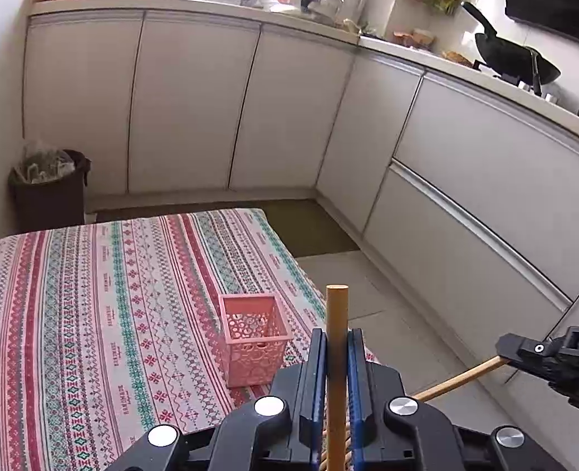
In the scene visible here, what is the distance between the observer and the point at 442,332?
3.083 feet

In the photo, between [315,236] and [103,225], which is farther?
[315,236]

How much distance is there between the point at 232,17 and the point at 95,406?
42.65 inches

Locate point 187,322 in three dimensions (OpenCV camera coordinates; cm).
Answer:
(-15.1, 12.3, 47.4)

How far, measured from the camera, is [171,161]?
1162 mm

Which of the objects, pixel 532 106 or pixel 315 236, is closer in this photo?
pixel 532 106

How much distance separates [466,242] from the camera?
83.1 centimetres

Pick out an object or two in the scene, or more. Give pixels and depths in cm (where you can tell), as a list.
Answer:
- black wok (512, 53): 76.6 cm
- wooden chopstick (338, 427): 11.7 cm
- pink perforated basket (254, 338)
- dark bin (50, 193): 76.5 cm
- patterned tablecloth (89, 338): 40.4 cm

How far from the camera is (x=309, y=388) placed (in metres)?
0.086

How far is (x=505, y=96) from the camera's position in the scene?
0.662 meters

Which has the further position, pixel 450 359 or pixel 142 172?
pixel 142 172

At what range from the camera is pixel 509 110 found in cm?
67.5

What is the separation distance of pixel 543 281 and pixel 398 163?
584 mm

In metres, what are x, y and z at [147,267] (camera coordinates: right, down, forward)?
(-0.241, 0.050, 0.543)

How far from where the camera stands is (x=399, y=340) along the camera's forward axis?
3.096 ft

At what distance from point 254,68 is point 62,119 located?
0.669 m

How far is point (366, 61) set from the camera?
1135 mm

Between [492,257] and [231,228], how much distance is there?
2.088 ft
